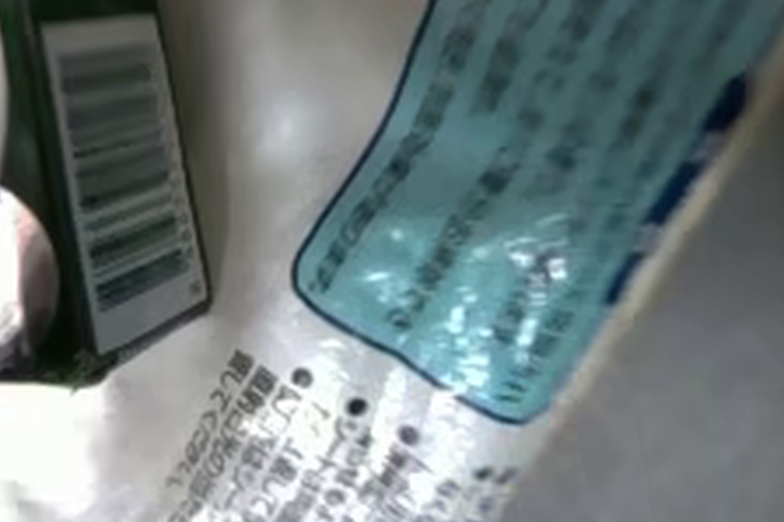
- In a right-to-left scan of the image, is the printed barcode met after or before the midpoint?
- after
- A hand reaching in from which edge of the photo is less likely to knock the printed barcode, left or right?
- right
